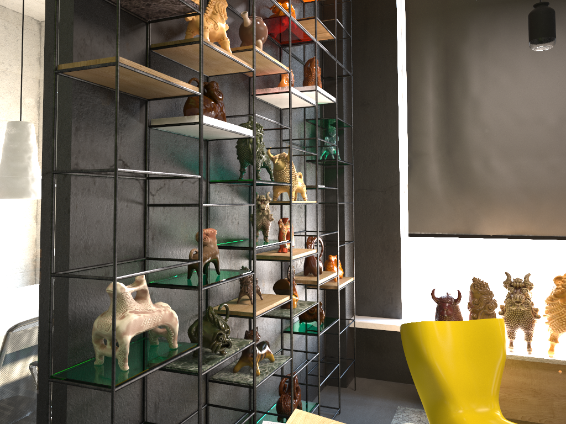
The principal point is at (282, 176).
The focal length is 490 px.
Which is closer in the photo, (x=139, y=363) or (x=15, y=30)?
(x=15, y=30)

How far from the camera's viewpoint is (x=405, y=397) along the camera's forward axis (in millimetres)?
4035

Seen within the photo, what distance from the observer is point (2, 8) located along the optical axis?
1.54 meters

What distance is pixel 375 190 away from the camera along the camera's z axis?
4.52 meters

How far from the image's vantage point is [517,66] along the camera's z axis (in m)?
4.12

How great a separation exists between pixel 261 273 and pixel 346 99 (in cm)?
204

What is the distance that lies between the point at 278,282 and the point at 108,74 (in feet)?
5.90

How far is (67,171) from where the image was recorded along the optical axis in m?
1.59

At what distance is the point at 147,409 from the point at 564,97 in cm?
381

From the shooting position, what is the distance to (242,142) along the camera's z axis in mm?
2606

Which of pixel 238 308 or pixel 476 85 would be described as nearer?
pixel 238 308

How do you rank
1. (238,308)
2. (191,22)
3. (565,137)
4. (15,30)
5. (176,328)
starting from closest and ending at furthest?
(15,30), (176,328), (191,22), (238,308), (565,137)

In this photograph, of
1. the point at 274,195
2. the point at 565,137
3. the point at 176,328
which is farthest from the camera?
the point at 565,137

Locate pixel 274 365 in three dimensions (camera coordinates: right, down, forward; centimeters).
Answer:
(-5, 103, 268)

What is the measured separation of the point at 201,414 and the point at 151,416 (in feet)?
0.92

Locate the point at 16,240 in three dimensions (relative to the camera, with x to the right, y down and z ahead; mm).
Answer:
(-853, 206, 1564)

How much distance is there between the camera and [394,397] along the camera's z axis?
4047 mm

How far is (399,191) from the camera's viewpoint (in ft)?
14.6

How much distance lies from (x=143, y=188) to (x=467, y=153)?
307 centimetres

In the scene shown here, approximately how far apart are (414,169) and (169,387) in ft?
9.73

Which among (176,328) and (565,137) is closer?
(176,328)

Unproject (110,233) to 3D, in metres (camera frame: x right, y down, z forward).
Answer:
(-0.66, 0.22, 1.87)

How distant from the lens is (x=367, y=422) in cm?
359
